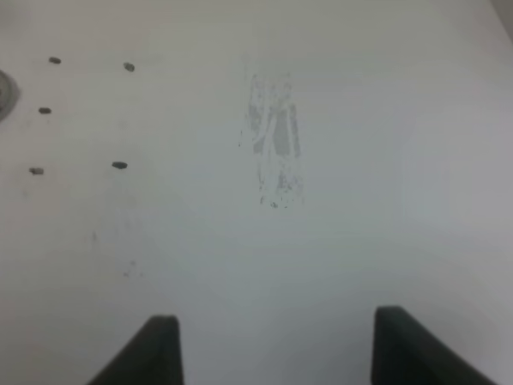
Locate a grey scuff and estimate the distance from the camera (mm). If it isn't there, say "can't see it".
(274, 141), 480 mm
